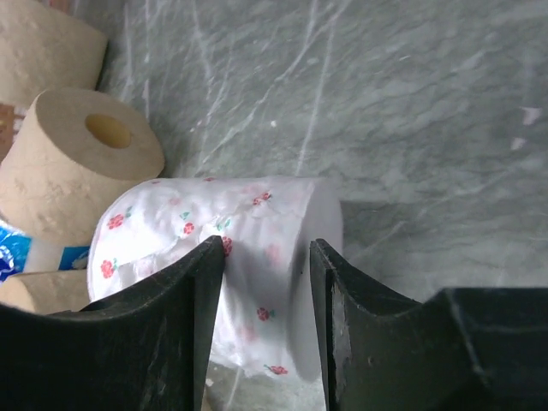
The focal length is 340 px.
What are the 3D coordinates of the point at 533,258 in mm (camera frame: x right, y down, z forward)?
(129, 28, 170)

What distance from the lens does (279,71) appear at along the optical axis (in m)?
0.264

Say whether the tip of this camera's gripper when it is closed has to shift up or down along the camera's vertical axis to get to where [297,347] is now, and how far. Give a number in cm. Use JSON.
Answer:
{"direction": "down", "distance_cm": 4.6}

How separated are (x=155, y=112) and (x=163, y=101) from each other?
1.6cm

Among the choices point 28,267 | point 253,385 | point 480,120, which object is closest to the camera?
point 480,120

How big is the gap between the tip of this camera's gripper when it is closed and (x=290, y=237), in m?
0.013

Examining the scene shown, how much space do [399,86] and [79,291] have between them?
0.295 metres

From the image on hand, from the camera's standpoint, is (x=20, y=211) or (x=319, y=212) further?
(x=20, y=211)

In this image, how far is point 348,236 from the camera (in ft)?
0.740

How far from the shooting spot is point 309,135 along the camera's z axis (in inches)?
9.70

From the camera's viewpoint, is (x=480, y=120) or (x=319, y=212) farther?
(x=480, y=120)

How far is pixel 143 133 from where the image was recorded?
0.329 meters

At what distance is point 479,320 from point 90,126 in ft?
1.058

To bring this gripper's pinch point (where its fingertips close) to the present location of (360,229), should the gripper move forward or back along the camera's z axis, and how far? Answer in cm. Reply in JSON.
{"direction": "forward", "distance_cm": 7.2}

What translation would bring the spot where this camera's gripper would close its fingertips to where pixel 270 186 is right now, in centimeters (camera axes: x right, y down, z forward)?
(-0.2, -2.5, 1.3)

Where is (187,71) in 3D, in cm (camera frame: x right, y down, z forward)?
(-9.0, -12.7, 32.5)

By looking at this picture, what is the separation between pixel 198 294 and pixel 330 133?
169 mm

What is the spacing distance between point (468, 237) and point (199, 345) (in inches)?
6.17

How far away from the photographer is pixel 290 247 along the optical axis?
0.449 ft

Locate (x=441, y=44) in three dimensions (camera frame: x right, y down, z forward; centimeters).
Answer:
(9.6, -9.5, 19.9)

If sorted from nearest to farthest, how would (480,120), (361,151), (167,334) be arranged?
(167,334), (480,120), (361,151)

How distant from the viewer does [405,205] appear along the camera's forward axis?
20.7 centimetres

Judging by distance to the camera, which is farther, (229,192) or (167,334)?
(229,192)

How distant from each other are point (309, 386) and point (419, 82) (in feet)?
0.708

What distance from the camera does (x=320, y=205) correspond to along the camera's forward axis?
0.536 feet

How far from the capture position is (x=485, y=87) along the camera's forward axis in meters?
0.186

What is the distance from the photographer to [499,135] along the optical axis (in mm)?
181
